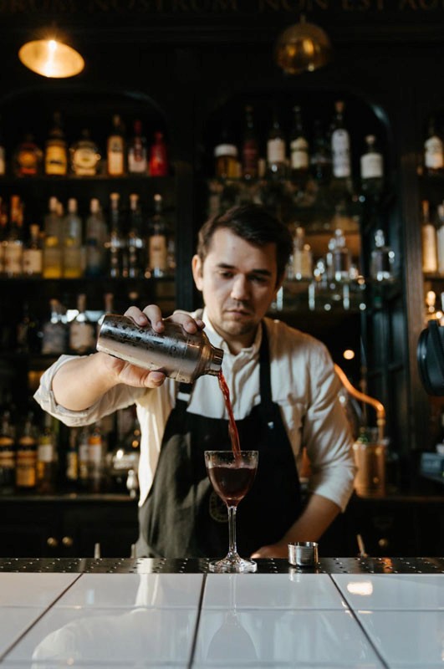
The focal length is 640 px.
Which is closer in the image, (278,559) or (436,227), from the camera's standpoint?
(278,559)

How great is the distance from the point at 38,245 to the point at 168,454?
4.89 feet

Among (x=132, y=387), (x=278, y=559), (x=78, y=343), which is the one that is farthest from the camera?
(x=78, y=343)

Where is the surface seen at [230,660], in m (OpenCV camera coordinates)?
(0.01, 0.29, 0.57)

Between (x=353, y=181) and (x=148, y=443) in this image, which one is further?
(x=353, y=181)

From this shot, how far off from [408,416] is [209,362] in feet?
5.23

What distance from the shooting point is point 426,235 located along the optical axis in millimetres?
2596

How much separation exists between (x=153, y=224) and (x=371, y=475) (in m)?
1.37

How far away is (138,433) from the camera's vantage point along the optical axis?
2.58 metres

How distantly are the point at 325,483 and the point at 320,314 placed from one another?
4.13 ft

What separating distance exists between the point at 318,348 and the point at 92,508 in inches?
44.0

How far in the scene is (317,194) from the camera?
9.00 feet

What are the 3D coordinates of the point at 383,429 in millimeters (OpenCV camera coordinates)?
(645, 379, 2564)

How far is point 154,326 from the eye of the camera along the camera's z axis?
108cm

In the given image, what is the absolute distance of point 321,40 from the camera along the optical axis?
2074mm

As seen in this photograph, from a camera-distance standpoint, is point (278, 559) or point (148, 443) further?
point (148, 443)

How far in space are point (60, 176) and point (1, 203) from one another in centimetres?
31

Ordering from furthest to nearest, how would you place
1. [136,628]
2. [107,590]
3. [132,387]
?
[132,387] → [107,590] → [136,628]

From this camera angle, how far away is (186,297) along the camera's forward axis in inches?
99.1

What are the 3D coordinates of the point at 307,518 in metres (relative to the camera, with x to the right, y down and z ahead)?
(0.21, 0.45, 1.58)

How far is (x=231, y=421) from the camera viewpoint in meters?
1.23

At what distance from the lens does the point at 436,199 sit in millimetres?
2756

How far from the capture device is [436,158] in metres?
2.62
